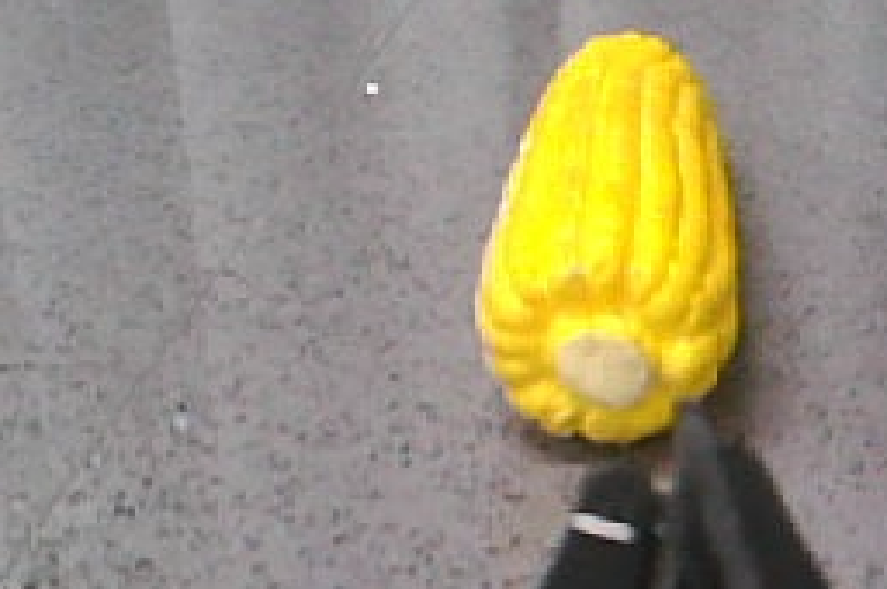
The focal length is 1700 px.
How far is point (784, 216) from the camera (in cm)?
43.6
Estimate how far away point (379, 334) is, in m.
0.376
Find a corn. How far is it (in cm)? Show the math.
Location: (611, 258)
Opposite edges: (490, 239), (732, 239)
Span in pixels = 732 - 490 = 242 px
Real span ~ 4.8 cm
Depth = focal length * real span / span in pixels = 1700 * 4.8 / 242 = 33.7 cm
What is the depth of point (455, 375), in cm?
35.7
